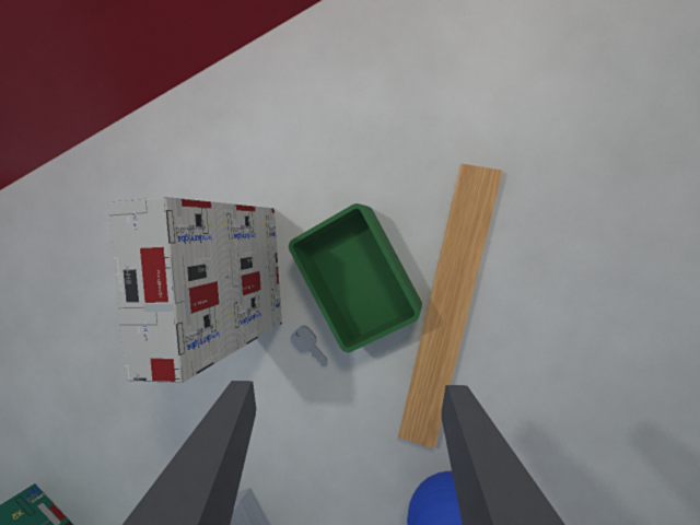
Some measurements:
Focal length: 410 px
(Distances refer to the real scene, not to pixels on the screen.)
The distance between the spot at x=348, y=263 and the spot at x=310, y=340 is 2.8 inches.
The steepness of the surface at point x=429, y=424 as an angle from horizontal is 0 deg.
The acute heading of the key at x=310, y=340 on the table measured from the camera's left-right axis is 47 deg.
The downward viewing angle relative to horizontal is 76 deg.
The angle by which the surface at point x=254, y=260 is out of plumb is 0 deg.
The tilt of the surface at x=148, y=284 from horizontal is 0 deg.
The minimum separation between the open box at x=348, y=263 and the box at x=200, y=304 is 0.9 inches.
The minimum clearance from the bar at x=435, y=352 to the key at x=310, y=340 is 2.7 inches.
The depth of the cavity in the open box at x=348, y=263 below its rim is 1.2 inches.
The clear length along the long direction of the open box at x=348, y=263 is 3.3 inches.
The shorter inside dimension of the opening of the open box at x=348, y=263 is 2.2 inches.
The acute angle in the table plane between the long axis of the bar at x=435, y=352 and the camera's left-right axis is 78 deg.
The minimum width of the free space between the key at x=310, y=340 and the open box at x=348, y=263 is 1.0 inches.
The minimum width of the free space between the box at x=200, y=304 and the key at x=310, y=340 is 0.5 inches.
